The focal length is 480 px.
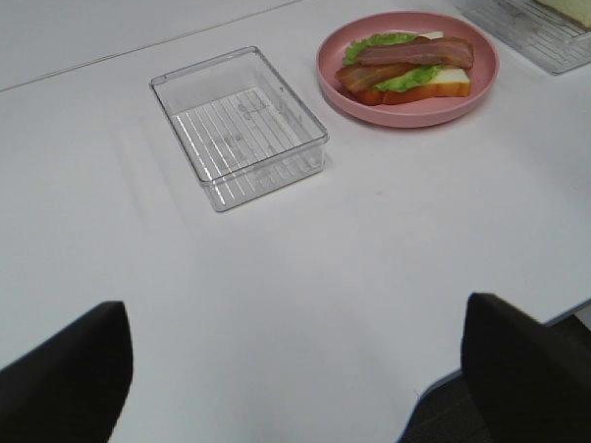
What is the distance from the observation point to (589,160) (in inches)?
19.04

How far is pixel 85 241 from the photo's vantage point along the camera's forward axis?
46.3 cm

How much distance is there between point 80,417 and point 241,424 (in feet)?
0.896

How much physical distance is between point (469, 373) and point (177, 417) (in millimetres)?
287

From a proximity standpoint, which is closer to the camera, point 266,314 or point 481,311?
point 481,311

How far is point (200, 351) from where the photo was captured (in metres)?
0.385

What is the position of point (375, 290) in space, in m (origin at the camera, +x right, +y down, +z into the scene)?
(0.067, 0.057, 0.408)

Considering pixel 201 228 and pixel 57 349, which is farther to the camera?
pixel 201 228

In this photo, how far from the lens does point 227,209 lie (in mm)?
475

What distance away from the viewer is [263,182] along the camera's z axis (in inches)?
18.61

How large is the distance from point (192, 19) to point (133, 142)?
27.3cm

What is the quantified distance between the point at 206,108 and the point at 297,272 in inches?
10.33

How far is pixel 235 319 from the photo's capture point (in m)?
0.399

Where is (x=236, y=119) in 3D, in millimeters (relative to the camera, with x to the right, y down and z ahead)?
(-70, -120, 563)

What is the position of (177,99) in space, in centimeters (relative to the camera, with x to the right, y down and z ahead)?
(-13.9, -14.4, 56.7)

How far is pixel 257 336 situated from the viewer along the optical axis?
1.277 ft

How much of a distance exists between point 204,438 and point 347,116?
363 mm

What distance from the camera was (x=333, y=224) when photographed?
1.493 ft

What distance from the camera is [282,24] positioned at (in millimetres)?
691

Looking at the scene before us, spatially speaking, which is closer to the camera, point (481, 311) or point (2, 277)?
point (481, 311)

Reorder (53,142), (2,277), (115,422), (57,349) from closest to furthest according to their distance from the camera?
(57,349) < (115,422) < (2,277) < (53,142)

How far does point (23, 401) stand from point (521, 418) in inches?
3.51

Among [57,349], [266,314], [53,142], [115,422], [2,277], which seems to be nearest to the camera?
[57,349]
